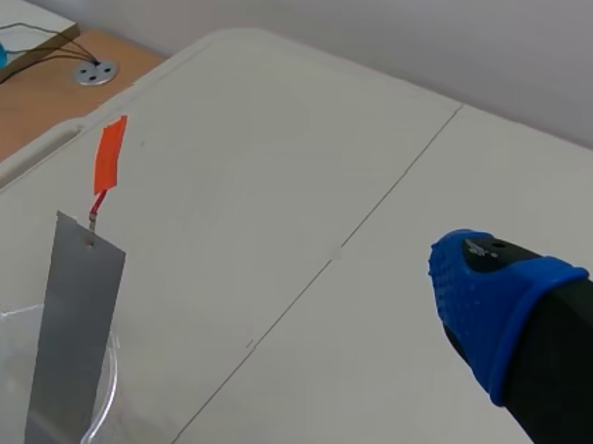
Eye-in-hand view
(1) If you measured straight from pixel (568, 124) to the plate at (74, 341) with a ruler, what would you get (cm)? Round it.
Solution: Around 55 cm, point to point.
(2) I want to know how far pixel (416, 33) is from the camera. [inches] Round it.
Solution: Depth: 25 in.
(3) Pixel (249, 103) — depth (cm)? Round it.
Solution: Around 50 cm.
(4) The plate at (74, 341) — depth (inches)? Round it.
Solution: Maybe 10 in.
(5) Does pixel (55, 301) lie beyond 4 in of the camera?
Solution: yes
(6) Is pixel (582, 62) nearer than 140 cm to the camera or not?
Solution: yes
